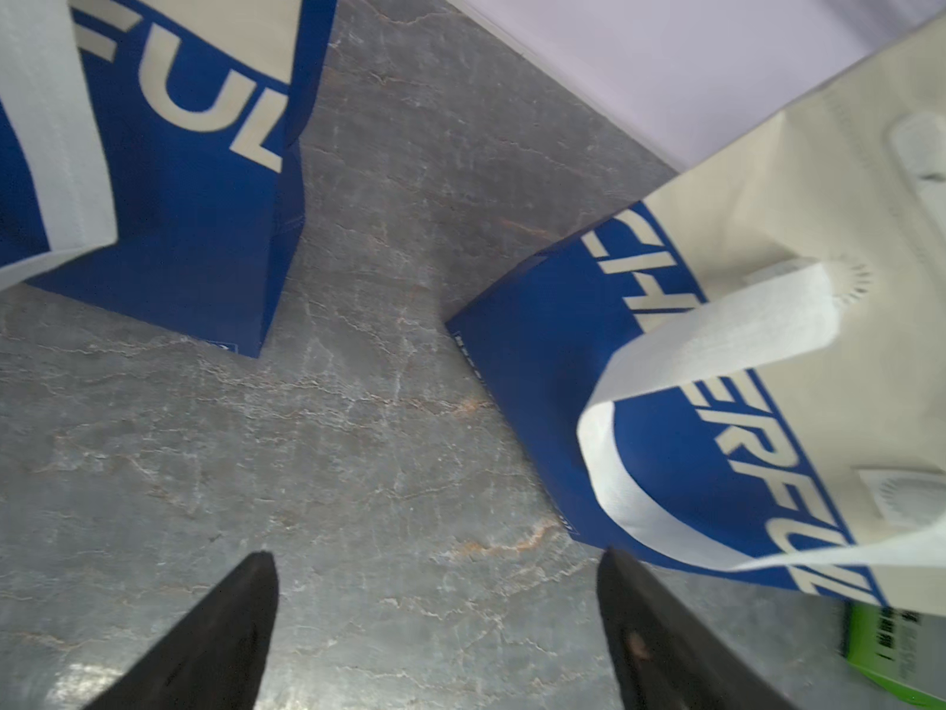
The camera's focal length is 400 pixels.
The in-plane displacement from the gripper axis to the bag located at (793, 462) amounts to 16 centimeters to the right and 3 centimeters down.
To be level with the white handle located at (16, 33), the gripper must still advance 4 centimeters.
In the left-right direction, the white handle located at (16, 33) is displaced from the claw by 9 centimeters to the left.
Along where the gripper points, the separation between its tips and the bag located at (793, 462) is 7 centimeters.
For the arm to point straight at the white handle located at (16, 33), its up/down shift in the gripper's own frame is 11 centimeters up.
